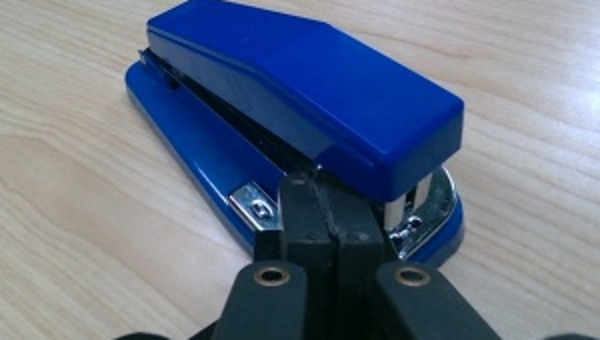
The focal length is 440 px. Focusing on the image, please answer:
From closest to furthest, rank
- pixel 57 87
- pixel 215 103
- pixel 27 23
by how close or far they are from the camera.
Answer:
pixel 215 103, pixel 57 87, pixel 27 23

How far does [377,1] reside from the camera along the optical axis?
0.678ft

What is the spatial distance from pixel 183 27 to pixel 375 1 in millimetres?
99

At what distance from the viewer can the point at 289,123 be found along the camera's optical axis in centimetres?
9.6

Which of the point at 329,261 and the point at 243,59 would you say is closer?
the point at 329,261

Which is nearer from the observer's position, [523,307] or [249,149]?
[523,307]

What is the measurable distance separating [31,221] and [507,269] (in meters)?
0.15

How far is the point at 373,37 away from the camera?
0.624 feet

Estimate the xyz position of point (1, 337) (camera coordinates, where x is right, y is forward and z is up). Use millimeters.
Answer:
(-87, 120, -48)

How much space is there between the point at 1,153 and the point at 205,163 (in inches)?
3.70

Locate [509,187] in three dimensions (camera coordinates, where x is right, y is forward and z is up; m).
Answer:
(0.065, 0.138, -0.005)

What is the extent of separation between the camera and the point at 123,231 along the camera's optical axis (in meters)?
0.14

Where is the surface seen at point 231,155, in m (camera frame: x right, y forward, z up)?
(-0.021, 0.134, 0.005)

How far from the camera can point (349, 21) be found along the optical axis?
7.84 inches

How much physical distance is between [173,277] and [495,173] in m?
0.11

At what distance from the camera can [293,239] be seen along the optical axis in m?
0.08

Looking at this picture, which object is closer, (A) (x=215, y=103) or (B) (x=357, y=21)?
(A) (x=215, y=103)

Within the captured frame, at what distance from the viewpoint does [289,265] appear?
73 mm

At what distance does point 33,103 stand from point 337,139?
0.16 meters

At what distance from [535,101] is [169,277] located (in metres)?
0.14

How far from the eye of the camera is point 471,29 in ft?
0.62

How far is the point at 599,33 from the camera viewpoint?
180 mm

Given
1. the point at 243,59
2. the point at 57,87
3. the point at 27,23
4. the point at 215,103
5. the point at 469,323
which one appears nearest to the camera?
the point at 469,323
